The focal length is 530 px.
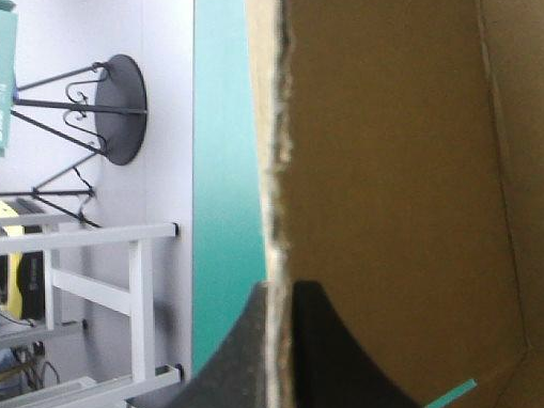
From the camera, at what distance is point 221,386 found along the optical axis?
0.08m

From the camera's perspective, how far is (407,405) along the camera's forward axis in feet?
0.24

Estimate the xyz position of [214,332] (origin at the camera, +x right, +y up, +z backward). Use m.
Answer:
(-0.058, -0.129, -0.541)

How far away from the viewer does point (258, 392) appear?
0.08 metres

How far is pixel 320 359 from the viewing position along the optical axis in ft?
0.28

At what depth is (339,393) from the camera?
0.07m

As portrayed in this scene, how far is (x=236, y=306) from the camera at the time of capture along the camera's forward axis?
0.51m

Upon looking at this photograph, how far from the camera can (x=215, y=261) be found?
53.6 centimetres

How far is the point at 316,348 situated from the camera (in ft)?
0.29

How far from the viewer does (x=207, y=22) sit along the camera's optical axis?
526 mm
